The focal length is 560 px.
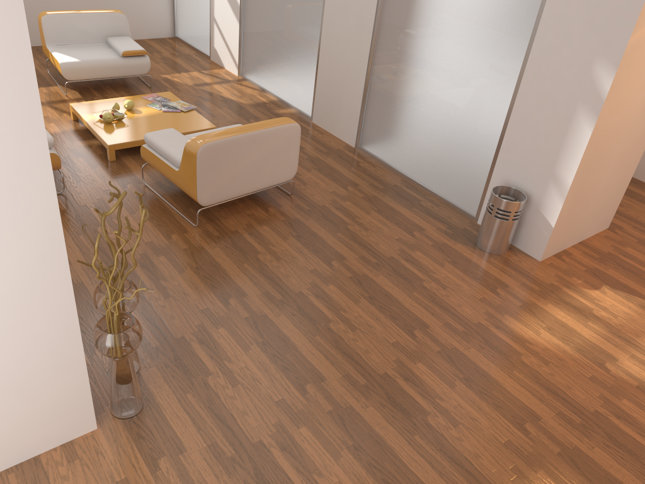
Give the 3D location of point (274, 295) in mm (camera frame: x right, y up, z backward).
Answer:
(-295, -334, -3469)

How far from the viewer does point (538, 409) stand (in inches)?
116

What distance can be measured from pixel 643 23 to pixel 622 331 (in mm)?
1869

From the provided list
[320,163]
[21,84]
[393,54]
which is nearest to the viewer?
[21,84]

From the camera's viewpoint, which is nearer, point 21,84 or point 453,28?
point 21,84

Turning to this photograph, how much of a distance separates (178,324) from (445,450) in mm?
1582

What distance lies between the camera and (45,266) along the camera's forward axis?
198 cm

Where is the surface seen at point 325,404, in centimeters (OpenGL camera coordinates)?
(2, -82, -281)

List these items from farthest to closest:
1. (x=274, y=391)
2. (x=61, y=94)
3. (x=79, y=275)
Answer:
(x=61, y=94) → (x=79, y=275) → (x=274, y=391)

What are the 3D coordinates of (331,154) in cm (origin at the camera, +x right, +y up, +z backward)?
(8, 83, -529)

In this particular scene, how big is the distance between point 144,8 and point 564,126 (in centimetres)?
605

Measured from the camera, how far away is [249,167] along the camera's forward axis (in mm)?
4024

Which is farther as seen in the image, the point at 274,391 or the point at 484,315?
the point at 484,315

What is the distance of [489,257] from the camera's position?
411 centimetres

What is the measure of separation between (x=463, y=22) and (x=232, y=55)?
3516 millimetres

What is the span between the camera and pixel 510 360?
10.6 ft

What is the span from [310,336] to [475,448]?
3.48ft

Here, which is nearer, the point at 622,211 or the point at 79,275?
the point at 79,275

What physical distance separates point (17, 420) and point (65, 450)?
29cm

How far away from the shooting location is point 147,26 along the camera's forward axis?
7.71 metres

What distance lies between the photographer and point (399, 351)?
3180 millimetres

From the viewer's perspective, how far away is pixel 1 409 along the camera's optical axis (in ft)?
7.13

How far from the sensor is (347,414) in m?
2.77
